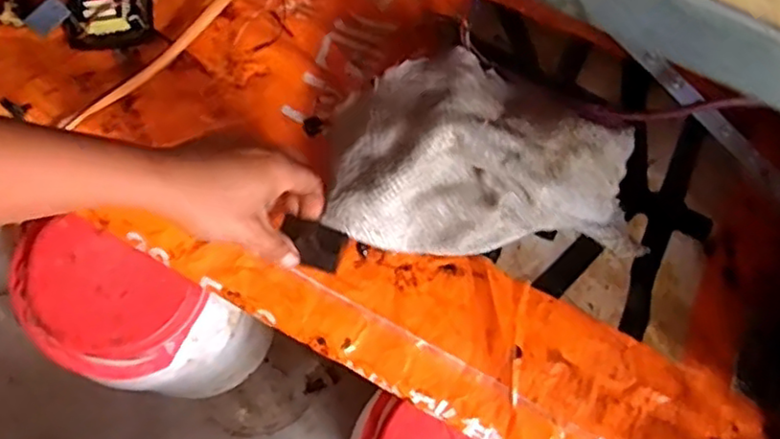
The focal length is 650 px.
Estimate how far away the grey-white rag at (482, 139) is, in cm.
48.3
